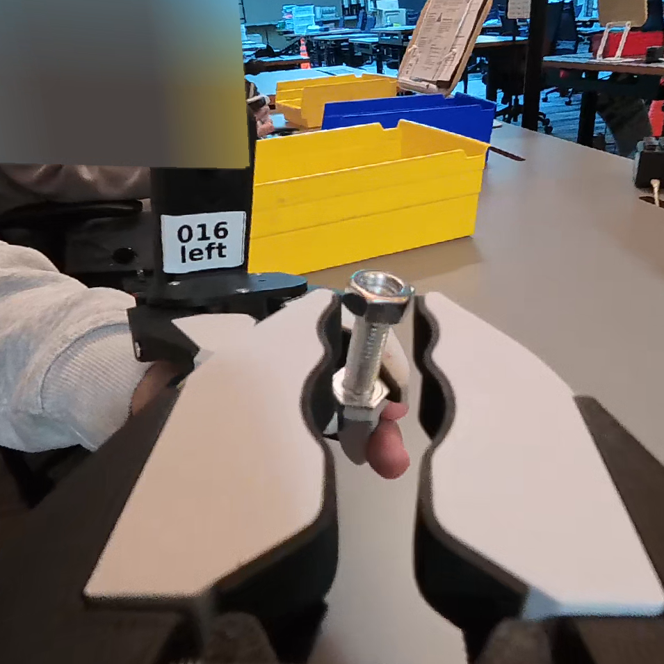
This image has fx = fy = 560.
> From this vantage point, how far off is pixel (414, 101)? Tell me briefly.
Looks like 111.9 centimeters.
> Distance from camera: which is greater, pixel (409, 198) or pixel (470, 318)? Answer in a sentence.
That would be pixel (409, 198).
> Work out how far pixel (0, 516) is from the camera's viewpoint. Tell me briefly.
About 127.4 centimeters from the camera.
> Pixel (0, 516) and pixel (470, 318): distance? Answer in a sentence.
I'd say 142.2 centimeters.
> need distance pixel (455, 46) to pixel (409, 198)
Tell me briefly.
Estimated: 81.7 centimeters.
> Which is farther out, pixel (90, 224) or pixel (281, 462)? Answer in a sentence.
Pixel (90, 224) is further.
